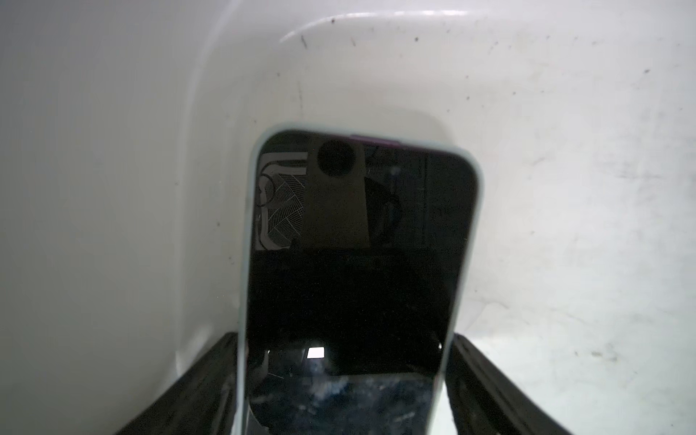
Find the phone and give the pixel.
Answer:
(350, 264)

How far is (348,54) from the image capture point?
2.84 inches

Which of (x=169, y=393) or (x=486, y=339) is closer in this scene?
(x=169, y=393)

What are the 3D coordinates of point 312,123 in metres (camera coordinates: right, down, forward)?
(-0.010, -0.026, 0.076)

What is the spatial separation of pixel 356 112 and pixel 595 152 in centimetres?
8.0

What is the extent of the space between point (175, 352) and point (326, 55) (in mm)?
111

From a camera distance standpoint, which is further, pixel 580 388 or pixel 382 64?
pixel 580 388

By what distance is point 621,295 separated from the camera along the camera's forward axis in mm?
90

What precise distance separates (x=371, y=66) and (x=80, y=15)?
0.275 ft

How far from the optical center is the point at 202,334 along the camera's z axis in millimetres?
89

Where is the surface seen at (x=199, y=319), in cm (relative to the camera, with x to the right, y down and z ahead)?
(-5.2, 3.7, 8.8)

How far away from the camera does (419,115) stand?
7.6cm

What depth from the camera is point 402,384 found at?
0.084 meters

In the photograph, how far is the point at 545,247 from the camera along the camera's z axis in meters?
0.086

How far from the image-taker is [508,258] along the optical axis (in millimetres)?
86

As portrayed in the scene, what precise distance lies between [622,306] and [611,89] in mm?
74

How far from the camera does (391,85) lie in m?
0.075
